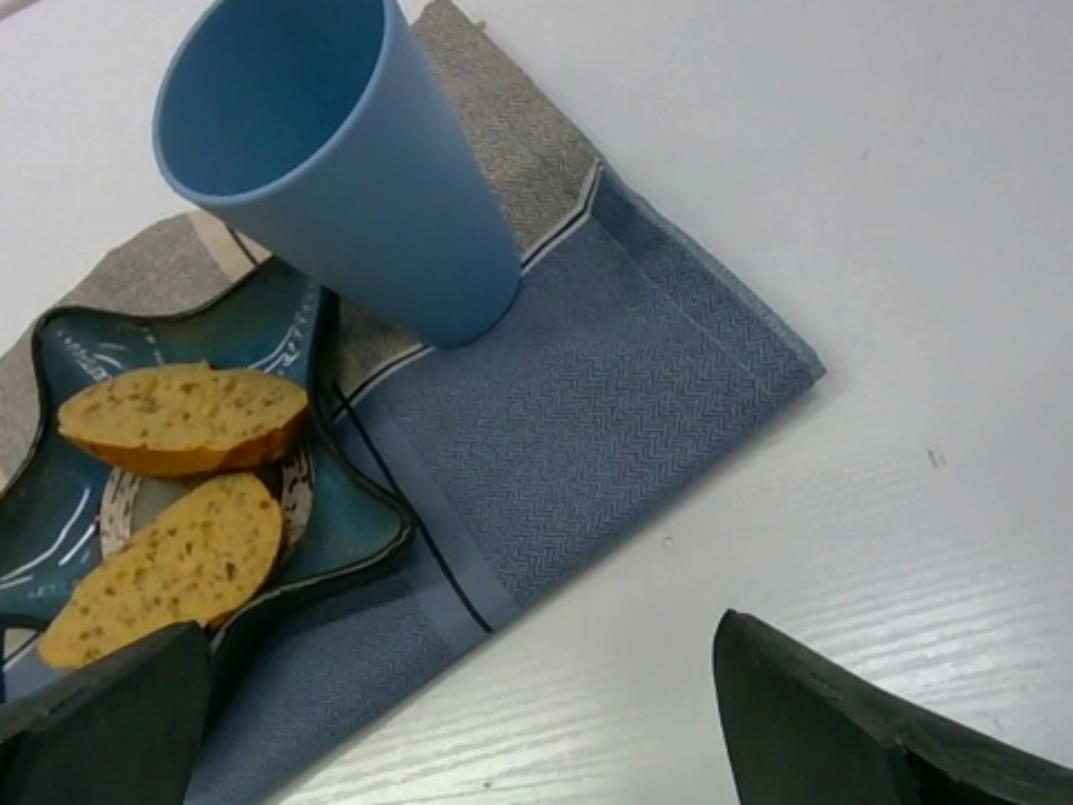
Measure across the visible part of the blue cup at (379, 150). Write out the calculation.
True size ≈ 12.6 cm
Opposite edges: (191, 32), (512, 234)
Apparent size = √((512 − 191)² + (234 − 32)²) = 379 px
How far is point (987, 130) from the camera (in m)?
0.315
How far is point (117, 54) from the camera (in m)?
0.499
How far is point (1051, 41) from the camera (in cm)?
31.7
